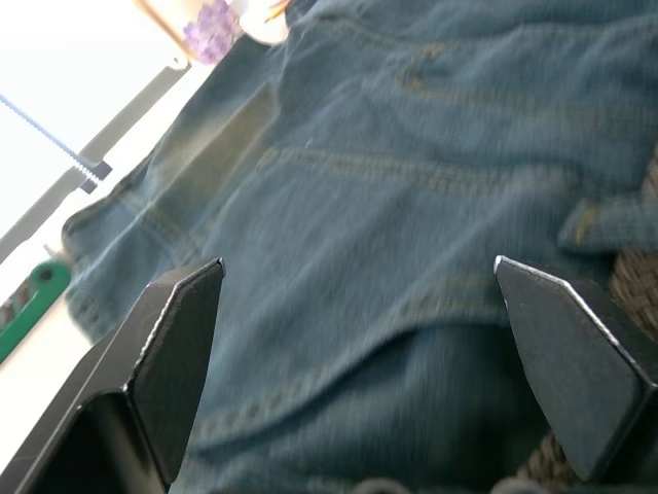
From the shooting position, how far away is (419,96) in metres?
0.193

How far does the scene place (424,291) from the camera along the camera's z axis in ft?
0.395

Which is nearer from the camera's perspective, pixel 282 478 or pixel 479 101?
pixel 282 478

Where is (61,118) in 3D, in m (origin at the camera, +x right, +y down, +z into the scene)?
(-0.386, -0.185, 0.575)

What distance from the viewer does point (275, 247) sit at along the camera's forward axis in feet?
0.641

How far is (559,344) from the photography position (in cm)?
7.5

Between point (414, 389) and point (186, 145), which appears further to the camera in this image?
point (186, 145)

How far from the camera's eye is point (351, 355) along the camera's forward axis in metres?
0.125

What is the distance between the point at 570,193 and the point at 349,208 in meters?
0.088

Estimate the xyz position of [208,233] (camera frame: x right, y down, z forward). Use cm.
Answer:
(-7.3, -0.9, 24.3)

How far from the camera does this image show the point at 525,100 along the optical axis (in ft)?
0.492

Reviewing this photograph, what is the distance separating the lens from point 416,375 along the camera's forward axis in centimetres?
10.4

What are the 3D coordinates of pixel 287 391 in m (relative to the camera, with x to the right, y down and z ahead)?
(-0.014, 0.047, 0.133)

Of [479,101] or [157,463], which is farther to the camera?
[479,101]

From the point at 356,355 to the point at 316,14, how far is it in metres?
0.286

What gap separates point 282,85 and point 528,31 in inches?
6.51

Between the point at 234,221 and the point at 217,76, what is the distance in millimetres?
223

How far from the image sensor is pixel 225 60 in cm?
39.4

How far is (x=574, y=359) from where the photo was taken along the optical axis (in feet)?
0.233

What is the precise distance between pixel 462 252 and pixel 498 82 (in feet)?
0.284

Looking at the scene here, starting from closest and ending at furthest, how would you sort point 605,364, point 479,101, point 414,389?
point 605,364 < point 414,389 < point 479,101

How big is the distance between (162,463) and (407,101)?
18.1cm

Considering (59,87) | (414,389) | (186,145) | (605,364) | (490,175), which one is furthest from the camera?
(59,87)
